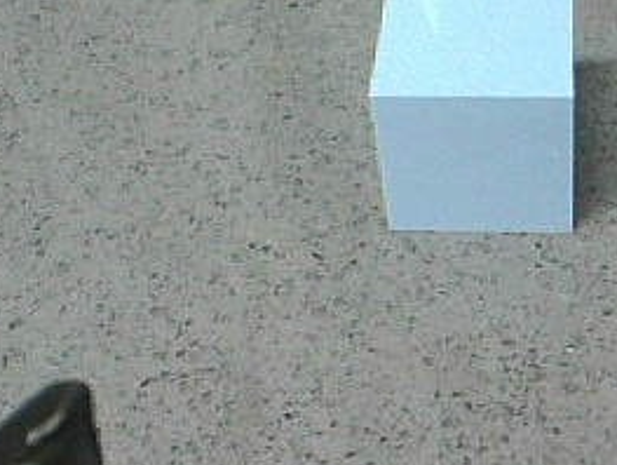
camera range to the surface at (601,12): 16.9 in
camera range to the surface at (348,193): 15.4 in
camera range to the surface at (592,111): 15.7 in
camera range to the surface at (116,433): 13.6 in
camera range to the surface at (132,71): 17.6 in
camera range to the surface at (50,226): 15.7 in
